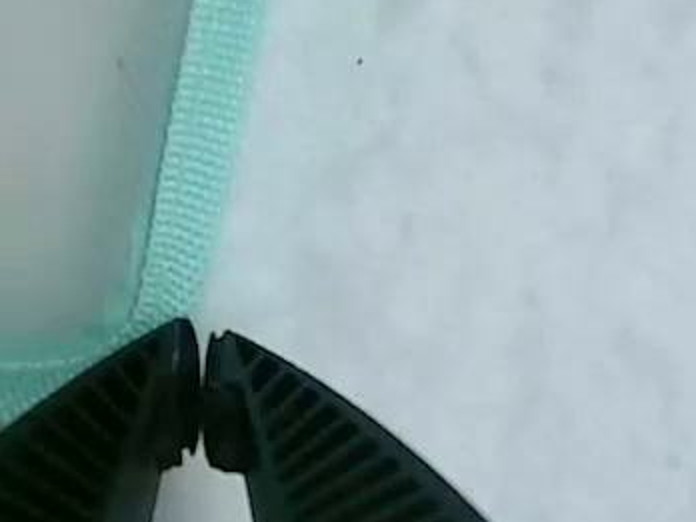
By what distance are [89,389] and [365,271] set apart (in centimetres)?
6.0

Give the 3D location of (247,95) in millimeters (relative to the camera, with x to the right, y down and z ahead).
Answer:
(-17, -29, 154)

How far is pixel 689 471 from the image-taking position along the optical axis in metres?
0.168

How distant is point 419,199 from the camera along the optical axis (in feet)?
0.547

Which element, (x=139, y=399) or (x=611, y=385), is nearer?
(x=139, y=399)

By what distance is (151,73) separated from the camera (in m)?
0.157

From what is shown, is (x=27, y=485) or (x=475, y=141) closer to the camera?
(x=27, y=485)

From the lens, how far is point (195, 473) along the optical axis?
15.2 cm

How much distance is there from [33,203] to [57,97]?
19 millimetres

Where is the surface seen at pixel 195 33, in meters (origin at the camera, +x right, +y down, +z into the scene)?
(-0.026, -0.038, 0.150)

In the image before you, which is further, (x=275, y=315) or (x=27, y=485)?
(x=275, y=315)

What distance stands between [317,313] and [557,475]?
0.051m

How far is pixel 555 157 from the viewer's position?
172 mm

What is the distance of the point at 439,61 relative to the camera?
0.170m

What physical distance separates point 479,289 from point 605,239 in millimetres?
26

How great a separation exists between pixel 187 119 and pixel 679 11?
0.323ft

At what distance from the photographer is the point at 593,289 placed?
17.0 cm

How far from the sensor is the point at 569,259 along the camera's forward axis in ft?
0.558

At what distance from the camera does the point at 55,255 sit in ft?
0.496

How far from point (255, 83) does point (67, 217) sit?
4.2cm

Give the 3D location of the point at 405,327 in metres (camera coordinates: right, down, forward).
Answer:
(0.010, 0.012, 0.163)
